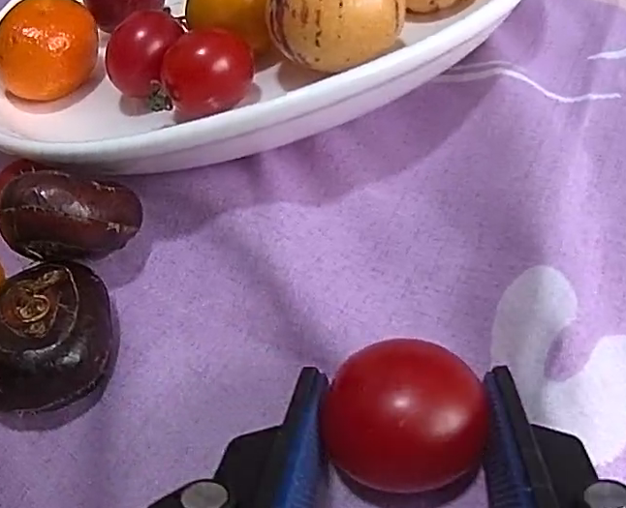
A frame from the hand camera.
Input: 9 inches: is the red tomato at pixel (403, 413) farther than that from the camera? Return a boolean.
Output: false
Input: Measure how far the point at (271, 370) and the red tomato at pixel (403, 413) are from each other.
Output: Around 1.9 inches, point to point.
Input: Find the distance between the point at (305, 252) and the camera.
Output: 6.3 inches, roughly.
Input: How distant is the point at (427, 485) from the point at (504, 362)?
Output: I'd say 1.4 inches.
Input: So how much further back is the point at (297, 211) than the point at (427, 485), then?
Output: Looks like 2.5 inches.
Input: What is the depth value of the point at (26, 167)?
Output: Maybe 7.2 inches.
Input: Seen from the camera, which is farther off, the point at (271, 370) or the point at (351, 63)?
Output: The point at (351, 63) is deeper.
